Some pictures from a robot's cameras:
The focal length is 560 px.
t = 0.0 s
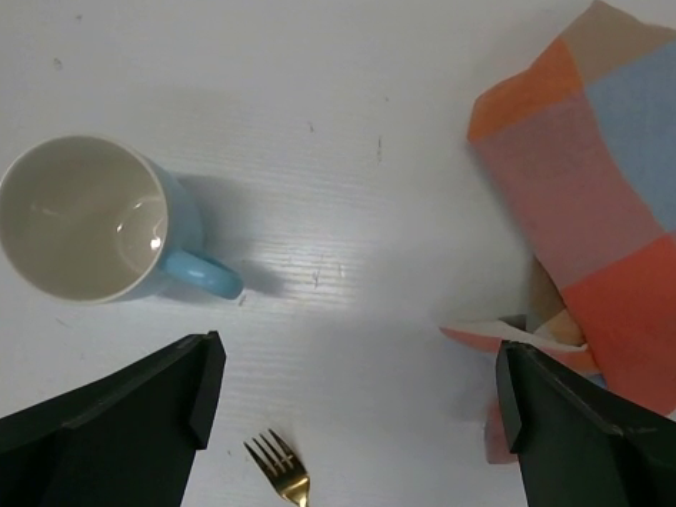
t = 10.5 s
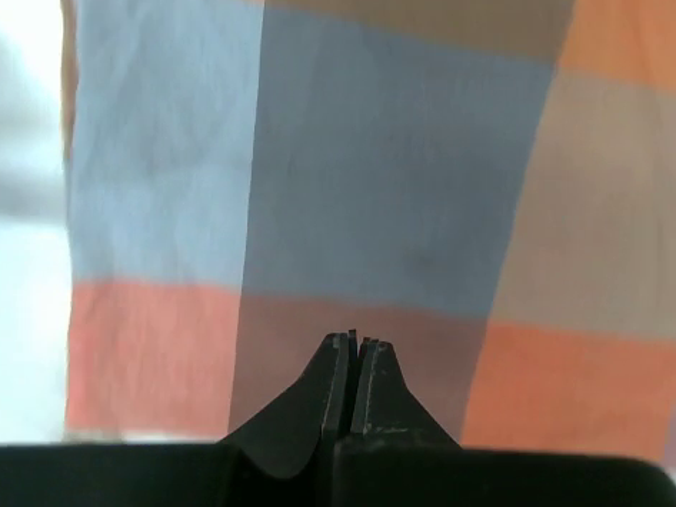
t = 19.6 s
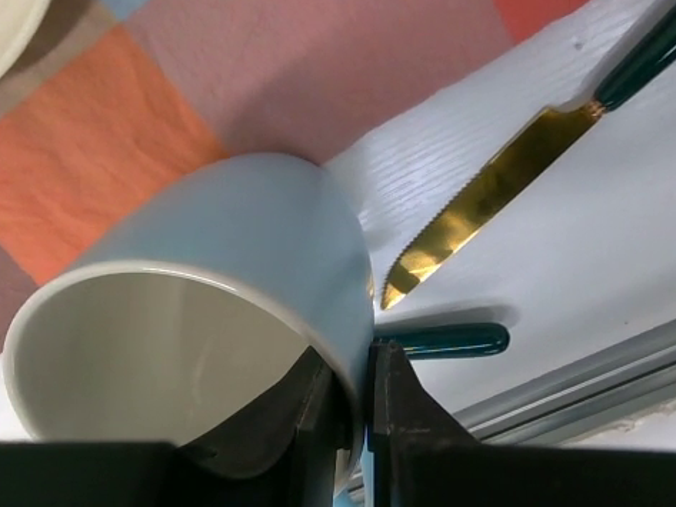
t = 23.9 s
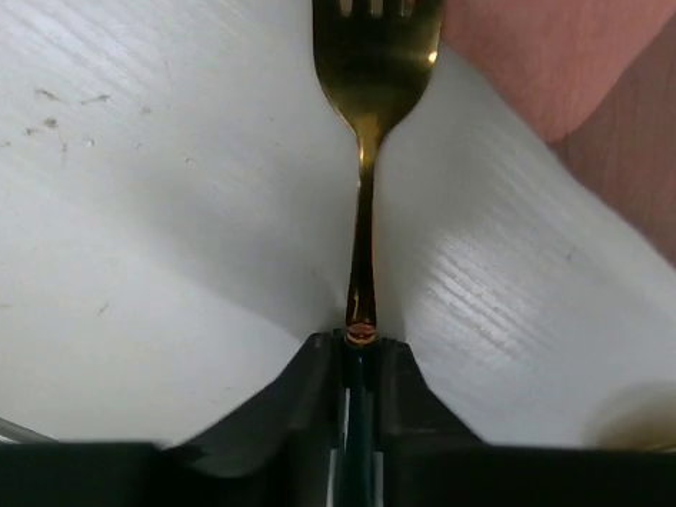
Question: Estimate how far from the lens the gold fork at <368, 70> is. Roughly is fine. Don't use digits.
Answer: one hundred eight millimetres

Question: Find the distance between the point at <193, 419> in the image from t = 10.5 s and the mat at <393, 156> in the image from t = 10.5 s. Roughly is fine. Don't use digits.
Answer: one hundred thirty-five millimetres

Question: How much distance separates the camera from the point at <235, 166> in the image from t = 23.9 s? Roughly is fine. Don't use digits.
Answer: one hundred twenty-four millimetres

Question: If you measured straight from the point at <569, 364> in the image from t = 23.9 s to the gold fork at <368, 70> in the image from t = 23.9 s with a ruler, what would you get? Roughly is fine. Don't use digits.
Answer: ninety-seven millimetres

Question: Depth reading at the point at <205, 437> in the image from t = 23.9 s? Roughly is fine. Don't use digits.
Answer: eighty-three millimetres

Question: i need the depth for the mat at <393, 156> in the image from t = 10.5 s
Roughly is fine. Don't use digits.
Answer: two hundred one millimetres

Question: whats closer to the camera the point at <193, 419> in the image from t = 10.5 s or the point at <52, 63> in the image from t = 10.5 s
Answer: the point at <52, 63> in the image from t = 10.5 s

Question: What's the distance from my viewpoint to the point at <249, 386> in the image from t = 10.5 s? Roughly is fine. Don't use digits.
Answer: two hundred thirty-two millimetres

